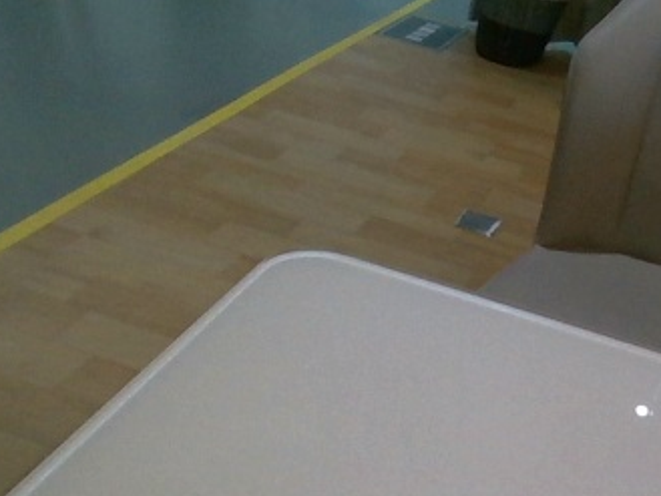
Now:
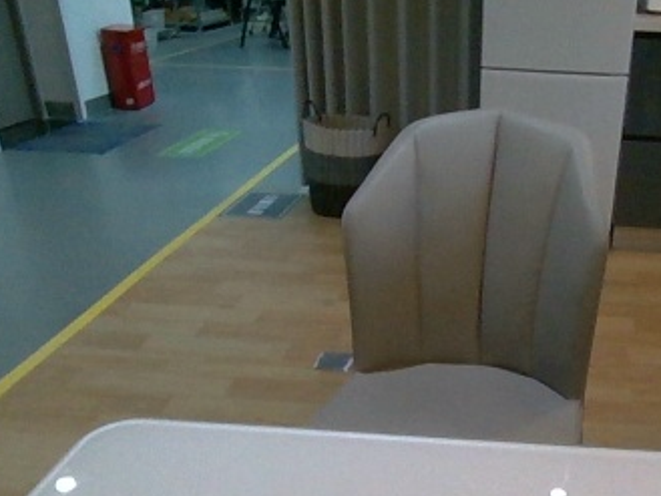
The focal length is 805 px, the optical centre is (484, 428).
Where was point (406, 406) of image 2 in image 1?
[592, 299]
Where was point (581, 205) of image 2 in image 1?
out of view
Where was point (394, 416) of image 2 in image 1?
[577, 308]
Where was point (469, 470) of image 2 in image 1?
out of view
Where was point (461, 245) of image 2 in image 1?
out of view
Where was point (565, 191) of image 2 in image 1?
out of view
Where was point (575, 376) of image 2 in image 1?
out of view
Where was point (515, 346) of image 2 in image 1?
out of view
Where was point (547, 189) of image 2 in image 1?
out of view
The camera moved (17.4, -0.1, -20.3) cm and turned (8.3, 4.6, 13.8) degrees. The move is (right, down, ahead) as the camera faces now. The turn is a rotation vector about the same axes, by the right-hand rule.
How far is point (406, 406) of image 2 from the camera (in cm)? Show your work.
In image 1: (592, 299)
Lens distortion: small
Corrected for the turn = (592, 299) rotated by (-8.3, -4.6, -13.8) degrees = (507, 402)
Parallax in x = 507 - 406 = 101 px
Pixels from centre = 507 - 484 = 23 px
Depth = (focal length * move right - pixels from centre * move ahead) / parallax = (805 * 17.4 - 23 * (-20.3)) / 101 = (14007 - (-466.9)) / 101 = 14473.9 / 101 = 143.3 cm
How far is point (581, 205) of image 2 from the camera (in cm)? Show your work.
In image 1: out of view, so can't triangulate
Depth ≈ 135.8 cm
